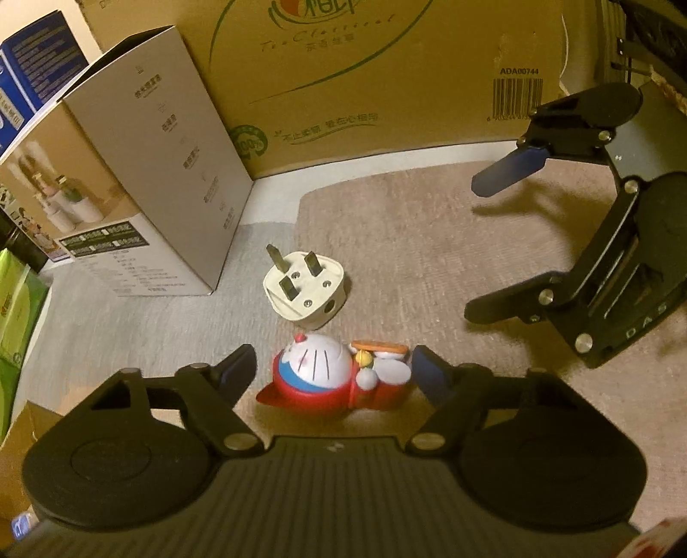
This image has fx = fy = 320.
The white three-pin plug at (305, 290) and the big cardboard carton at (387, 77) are 7.1 inches apart.
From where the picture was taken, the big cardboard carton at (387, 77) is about 8.8 inches away.
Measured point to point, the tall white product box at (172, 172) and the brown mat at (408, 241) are 6.8 inches apart.
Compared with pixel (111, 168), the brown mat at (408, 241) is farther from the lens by 3.3 inches.
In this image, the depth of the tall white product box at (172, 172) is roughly 7.5 inches.
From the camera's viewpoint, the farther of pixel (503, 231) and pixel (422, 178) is pixel (422, 178).
